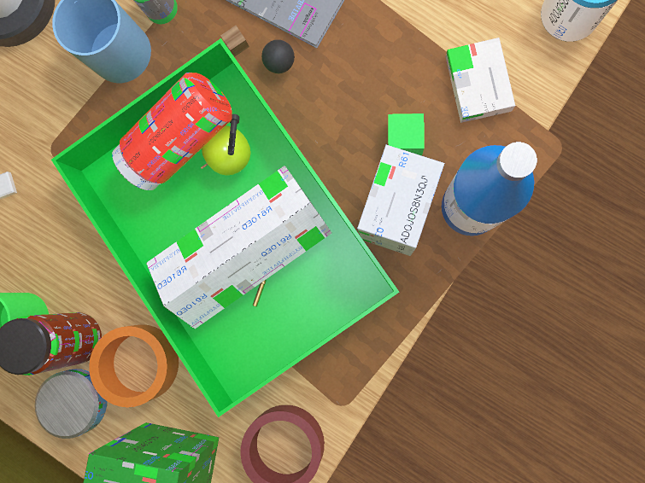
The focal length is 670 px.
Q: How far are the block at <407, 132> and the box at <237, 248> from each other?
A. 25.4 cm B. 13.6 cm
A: A
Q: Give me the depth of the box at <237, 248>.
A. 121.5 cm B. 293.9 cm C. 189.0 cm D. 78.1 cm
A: D
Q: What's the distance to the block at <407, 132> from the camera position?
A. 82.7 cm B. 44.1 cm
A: A
